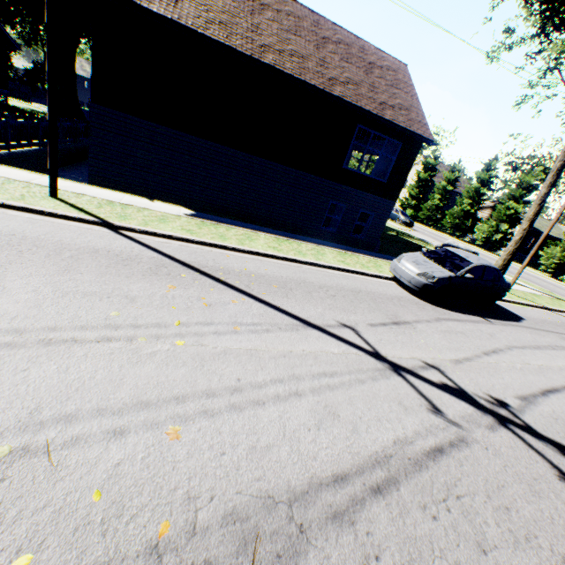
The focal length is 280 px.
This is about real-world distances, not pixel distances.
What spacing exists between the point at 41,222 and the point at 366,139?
21.4 meters

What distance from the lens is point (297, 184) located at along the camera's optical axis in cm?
1440

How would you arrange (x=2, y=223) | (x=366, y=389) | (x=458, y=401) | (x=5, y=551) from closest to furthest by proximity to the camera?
(x=5, y=551) < (x=366, y=389) < (x=458, y=401) < (x=2, y=223)

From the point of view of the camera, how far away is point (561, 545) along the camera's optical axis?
2.94 meters

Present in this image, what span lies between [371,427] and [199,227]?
24.1 ft

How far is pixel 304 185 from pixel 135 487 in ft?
46.3

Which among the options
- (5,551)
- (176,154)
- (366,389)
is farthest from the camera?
(176,154)

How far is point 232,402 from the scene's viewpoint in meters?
3.32

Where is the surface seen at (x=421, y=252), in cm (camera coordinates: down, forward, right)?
(-110, 1055, 519)

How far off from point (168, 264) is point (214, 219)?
459cm

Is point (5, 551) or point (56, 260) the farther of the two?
point (56, 260)

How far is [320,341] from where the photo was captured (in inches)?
201

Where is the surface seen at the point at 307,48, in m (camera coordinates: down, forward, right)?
(-11.20, 13.50, 1.20)

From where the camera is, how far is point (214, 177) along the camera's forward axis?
43.2ft

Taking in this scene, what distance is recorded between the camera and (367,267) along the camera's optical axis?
34.6 feet

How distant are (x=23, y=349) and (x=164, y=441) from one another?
6.46 feet

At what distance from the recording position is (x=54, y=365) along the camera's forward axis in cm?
306

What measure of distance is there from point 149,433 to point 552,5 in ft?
87.1

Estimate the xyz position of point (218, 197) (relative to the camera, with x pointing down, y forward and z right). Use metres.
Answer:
(-4.10, 13.61, -3.08)

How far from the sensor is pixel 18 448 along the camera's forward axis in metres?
2.28

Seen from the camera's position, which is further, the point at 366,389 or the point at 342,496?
the point at 366,389

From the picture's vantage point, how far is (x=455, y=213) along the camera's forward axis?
41.6m

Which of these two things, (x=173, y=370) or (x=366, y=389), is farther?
(x=366, y=389)
